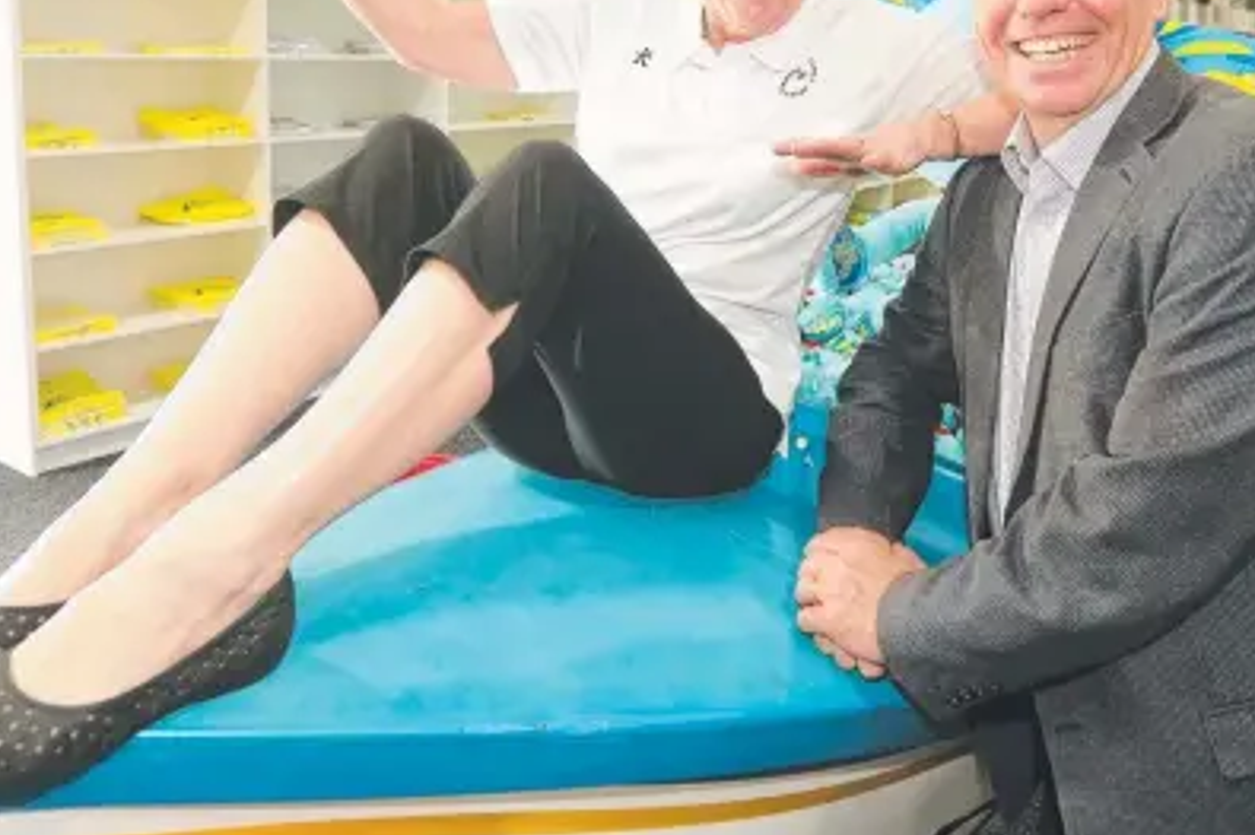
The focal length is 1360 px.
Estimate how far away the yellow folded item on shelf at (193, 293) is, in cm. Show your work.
Edge pixels: (149, 297), (236, 291)
Physical size ≈ 28.3 cm
Apparent size = √((236 − 149)² + (297 − 291)²) = 87 px
Depth = focal length × physical size / apparent size = 1360 × 28.3 / 87 = 442.4 cm
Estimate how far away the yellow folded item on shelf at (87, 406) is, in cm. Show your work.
Edge pixels: (38, 402), (126, 402)
Physical size ≈ 26.2 cm
Apparent size = 126 − 38 = 88 px
Depth = focal length × physical size / apparent size = 1360 × 26.2 / 88 = 404.9 cm
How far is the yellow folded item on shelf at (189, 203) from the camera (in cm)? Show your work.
Edge pixels: (137, 214), (253, 203)
Physical size ≈ 37.1 cm
Apparent size = √((253 − 137)² + (214 − 203)²) = 117 px
Depth = focal length × physical size / apparent size = 1360 × 37.1 / 117 = 431.2 cm
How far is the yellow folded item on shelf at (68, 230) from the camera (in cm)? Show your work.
Edge pixels: (29, 232), (102, 222)
Physical size ≈ 21.2 cm
Apparent size = √((102 − 29)² + (232 − 222)²) = 74 px
Depth = focal length × physical size / apparent size = 1360 × 21.2 / 74 = 389.6 cm
